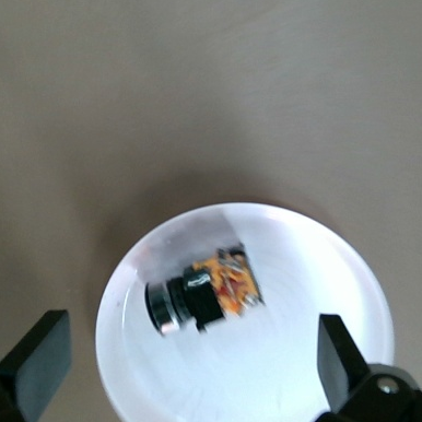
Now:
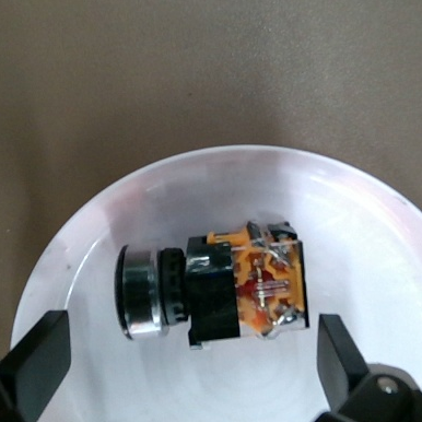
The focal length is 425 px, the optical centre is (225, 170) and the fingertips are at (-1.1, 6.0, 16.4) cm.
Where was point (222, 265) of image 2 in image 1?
[204, 281]
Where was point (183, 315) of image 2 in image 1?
[190, 314]
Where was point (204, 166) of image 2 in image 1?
[183, 224]
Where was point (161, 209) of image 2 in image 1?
[163, 255]
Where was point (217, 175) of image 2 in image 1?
[192, 227]
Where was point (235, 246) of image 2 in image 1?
[210, 267]
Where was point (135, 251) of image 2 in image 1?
[153, 285]
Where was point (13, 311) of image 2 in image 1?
[91, 339]
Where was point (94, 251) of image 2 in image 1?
[131, 290]
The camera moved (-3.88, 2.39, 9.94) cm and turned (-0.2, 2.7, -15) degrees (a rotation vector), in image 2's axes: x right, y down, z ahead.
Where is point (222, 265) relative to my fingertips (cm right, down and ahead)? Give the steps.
Match in image 1: (204, 281)
Lens distortion: small
Corrected for the turn = (204, 281) rotated by (0.2, -2.7, 15) degrees = (156, 268)
Parallax in x = 156 - 222 = -66 px
Pixels from centre = 156 - 225 = -69 px
Depth = (focal length * move right - pixels from centre * move ahead) / parallax = (425 * (-3.88) - (-69) * 9.94) / (-66) = (-1649 - (-685.86)) / (-66) = -963.14 / (-66) = 14.6 cm
Right of the camera = (x - centre x) * depth / focal length = (222 - 225) * 14.6 / 425 = -0.1 cm
Down from the camera = (y - centre y) * depth / focal length = (265 - 170) * 14.6 / 425 = 3.3 cm
Offset = (right, down, depth) - fingertips = (-0.1, 3.3, 14.6) - (-1.1, 6.0, 16.4) = (1.0, -2.7, -1.8) cm
Would the fingertips close on that exact spot? no
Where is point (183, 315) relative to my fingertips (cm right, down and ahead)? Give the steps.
Match in image 1: (190, 314)
Lens distortion: small
Corrected for the turn = (190, 314) rotated by (0.2, -2.7, 15) degrees = (134, 297)
Parallax in x = 134 - 183 = -49 px
Pixels from centre = 134 - 225 = -91 px
Depth = (focal length * move right - pixels from centre * move ahead) / parallax = (425 * (-3.88) - (-91) * 9.94) / (-49) = (-1649 - (-904.54)) / (-49) = -744.46 / (-49) = 15.2 cm
Right of the camera = (x - centre x) * depth / focal length = (183 - 225) * 15.2 / 425 = -1.5 cm
Down from the camera = (y - centre y) * depth / focal length = (315 - 170) * 15.2 / 425 = 5.2 cm
Offset = (right, down, depth) - fingertips = (-1.5, 5.2, 15.2) - (-1.1, 6.0, 16.4) = (-0.4, -0.8, -1.2) cm
Would the fingertips close on that exact spot? yes
